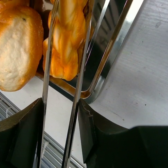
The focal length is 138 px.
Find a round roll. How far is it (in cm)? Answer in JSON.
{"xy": [11, 49], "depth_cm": 19.5}
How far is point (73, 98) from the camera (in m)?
0.244
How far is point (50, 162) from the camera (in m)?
0.376
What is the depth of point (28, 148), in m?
0.089
